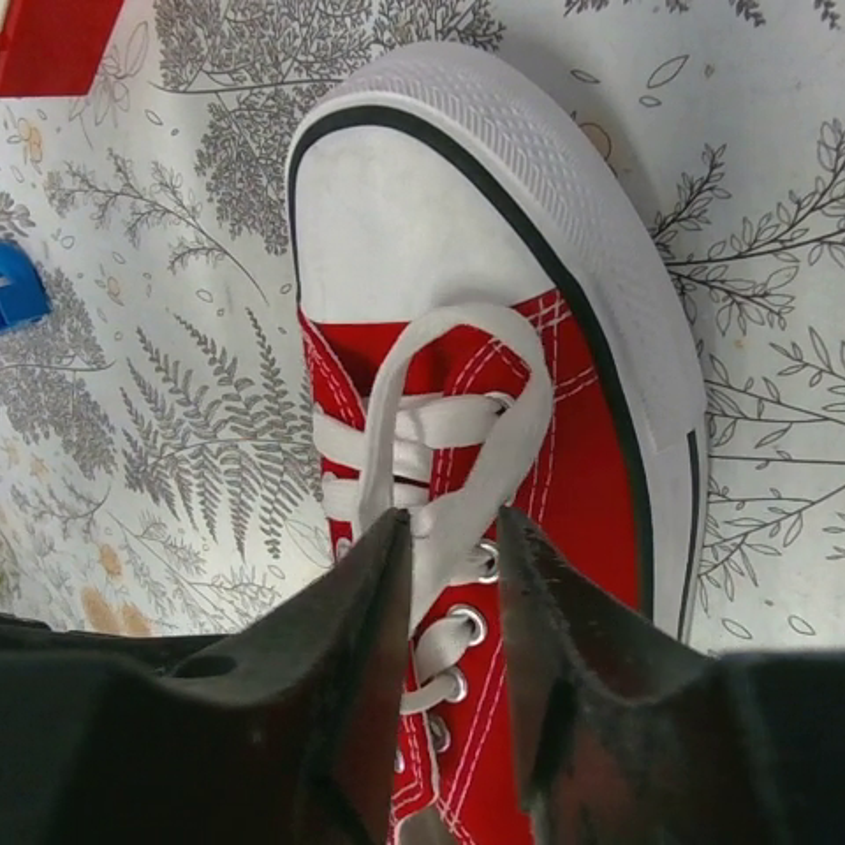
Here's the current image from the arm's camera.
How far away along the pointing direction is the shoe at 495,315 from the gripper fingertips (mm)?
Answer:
25 millimetres
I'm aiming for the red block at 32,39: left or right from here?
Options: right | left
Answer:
left
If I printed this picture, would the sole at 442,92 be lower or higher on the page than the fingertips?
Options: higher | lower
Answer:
higher
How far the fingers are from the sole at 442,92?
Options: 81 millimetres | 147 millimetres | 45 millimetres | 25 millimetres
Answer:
81 millimetres
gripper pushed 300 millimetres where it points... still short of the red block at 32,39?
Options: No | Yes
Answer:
No
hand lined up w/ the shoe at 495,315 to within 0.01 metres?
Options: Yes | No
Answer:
No
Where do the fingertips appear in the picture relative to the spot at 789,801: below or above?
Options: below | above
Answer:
above
